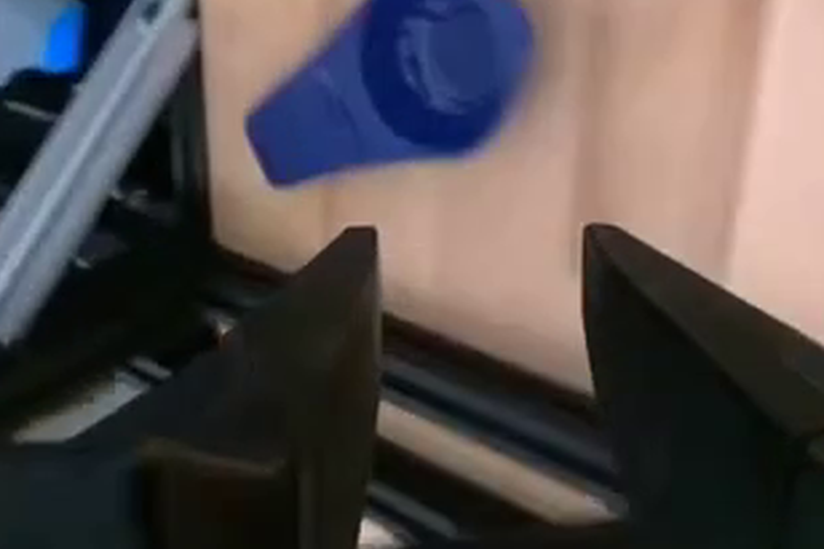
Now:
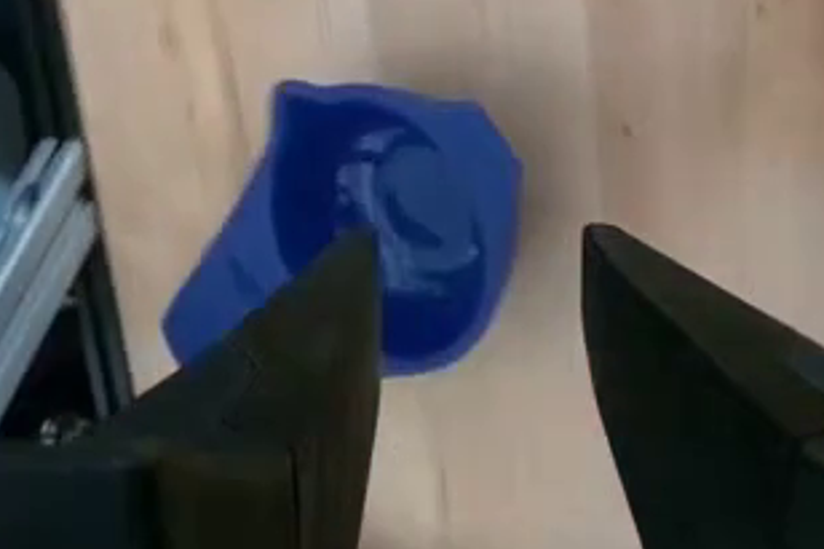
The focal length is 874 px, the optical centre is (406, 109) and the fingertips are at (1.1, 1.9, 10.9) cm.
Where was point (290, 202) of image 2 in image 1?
[371, 41]
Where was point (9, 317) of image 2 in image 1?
[121, 111]
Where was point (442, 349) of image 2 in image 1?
[458, 150]
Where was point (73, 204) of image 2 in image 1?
[182, 20]
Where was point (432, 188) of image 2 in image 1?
[471, 41]
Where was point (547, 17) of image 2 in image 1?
out of view
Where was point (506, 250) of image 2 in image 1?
[516, 90]
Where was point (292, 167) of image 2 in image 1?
[376, 17]
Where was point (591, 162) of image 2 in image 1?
[577, 37]
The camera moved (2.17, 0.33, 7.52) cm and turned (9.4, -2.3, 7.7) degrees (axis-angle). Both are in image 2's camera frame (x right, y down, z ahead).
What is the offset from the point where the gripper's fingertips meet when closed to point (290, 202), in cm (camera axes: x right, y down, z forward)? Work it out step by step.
Same point in image 1: (371, 41)
Lens distortion: small
Without the rotation = (371, 41) rotated by (-9.4, 2.3, -7.7) degrees = (407, 187)
Disparity in x = 407 - 290 = 117 px
Pixels from centre = 407 - 406 = 1 px
Depth = (focal length * move right - pixels from centre * move ahead) / disparity = (874 * 2.17 - 1 * 7.52) / 117 = (1896.58 - 7.52) / 117 = 1889.06 / 117 = 16.1 cm
Right of the camera = (x - centre x) * depth / focal length = (290 - 406) * 16.1 / 874 = -2.1 cm
Down from the camera = (y - centre y) * depth / focal length = (202 - 109) * 16.1 / 874 = 1.7 cm
From the fingertips = (right, down, depth) - fingertips = (-2.1, 1.7, 16.1) - (1.1, 1.9, 10.9) = (-3.2, -0.2, 5.2) cm
If I closed now, would that point be between the fingertips? no
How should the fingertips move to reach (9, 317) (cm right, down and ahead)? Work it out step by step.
Same point in image 1: (121, 111)
Lens distortion: small
Without the rotation = (121, 111) rotated by (-9.4, 2.3, -7.7) degrees = (167, 291)
Disparity in x = 167 - 9 = 158 px
Pixels from centre = 167 - 406 = -239 px
Depth = (focal length * move right - pixels from centre * move ahead) / disparity = (874 * 2.17 - (-239) * 7.52) / 158 = (1896.58 - (-1797.28)) / 158 = 3693.86 / 158 = 23.4 cm
Right of the camera = (x - centre x) * depth / focal length = (9 - 406) * 23.4 / 874 = -10.6 cm
Down from the camera = (y - centre y) * depth / focal length = (317 - 109) * 23.4 / 874 = 5.6 cm
From the fingertips = (right, down, depth) - fingertips = (-10.6, 5.6, 23.4) - (1.1, 1.9, 10.9) = (-11.7, 3.7, 12.5) cm
If I closed now, would that point be between the fingertips? no
